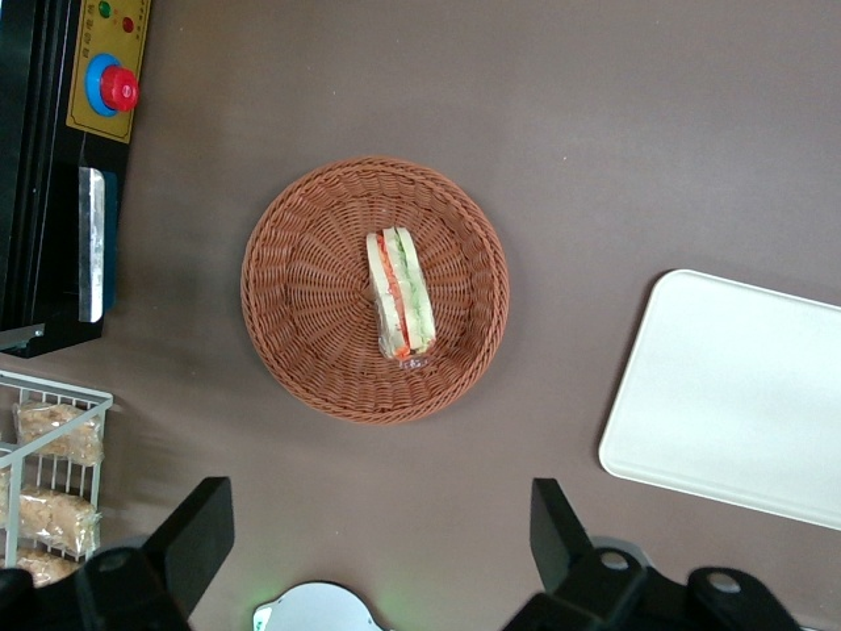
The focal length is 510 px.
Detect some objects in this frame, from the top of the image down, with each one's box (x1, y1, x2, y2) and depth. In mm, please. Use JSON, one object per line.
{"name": "black machine", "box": [0, 0, 151, 356], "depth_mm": 458}
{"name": "round wicker basket", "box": [242, 156, 509, 425], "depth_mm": 615}
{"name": "wrapped sandwich", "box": [367, 227, 436, 367], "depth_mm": 506}
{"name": "white tray", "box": [599, 271, 841, 530], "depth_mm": 610}
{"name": "white wire rack", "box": [0, 369, 113, 567], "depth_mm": 680}
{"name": "packaged bread", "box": [13, 401, 104, 467], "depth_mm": 625}
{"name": "packaged bread", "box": [20, 488, 101, 557], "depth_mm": 643}

